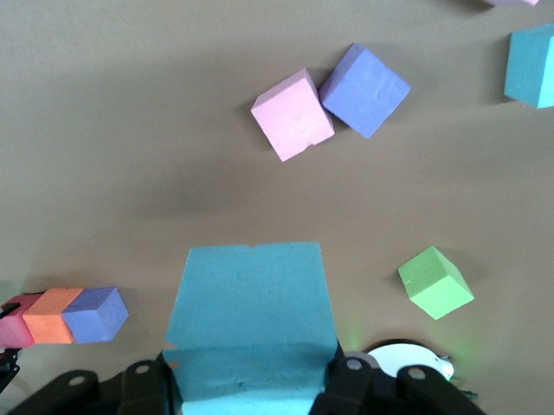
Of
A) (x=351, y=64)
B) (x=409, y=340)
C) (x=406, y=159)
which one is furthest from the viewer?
(x=409, y=340)

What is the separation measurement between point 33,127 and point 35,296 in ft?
0.978

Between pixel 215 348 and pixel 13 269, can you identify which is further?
pixel 13 269

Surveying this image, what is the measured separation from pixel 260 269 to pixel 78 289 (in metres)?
0.526

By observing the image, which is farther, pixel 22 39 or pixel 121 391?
pixel 22 39

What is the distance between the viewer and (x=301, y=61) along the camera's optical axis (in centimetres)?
34.7

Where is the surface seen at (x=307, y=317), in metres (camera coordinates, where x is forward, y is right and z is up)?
(0.125, 0.011, -0.041)

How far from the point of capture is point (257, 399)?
125mm

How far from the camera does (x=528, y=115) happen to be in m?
0.362

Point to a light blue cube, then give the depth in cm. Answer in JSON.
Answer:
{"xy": [252, 316], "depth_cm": 12.6}

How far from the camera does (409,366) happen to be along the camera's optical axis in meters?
0.112

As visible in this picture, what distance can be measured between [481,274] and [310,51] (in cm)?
39.6

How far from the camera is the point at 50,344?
25.24 inches

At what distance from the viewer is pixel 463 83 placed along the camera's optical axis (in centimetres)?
34.9

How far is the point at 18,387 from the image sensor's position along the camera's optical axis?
0.735 m

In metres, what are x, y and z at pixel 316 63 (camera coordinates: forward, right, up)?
(0.347, 0.039, 0.151)

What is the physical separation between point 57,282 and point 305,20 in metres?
0.543

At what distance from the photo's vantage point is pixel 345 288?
51.5 cm
